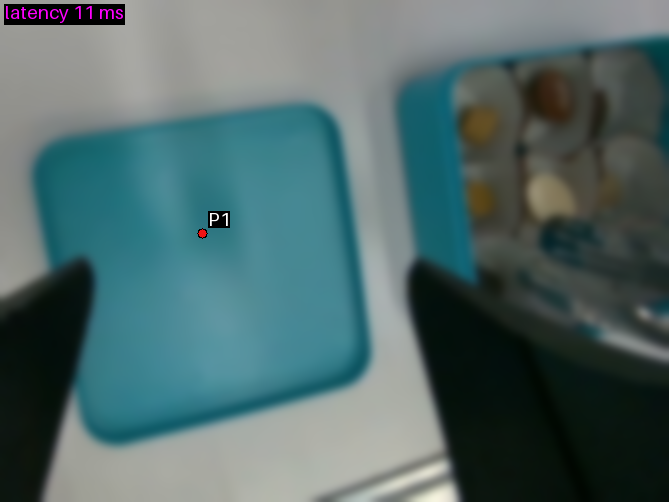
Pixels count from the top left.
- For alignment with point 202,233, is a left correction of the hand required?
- yes
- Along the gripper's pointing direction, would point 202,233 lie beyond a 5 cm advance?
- yes
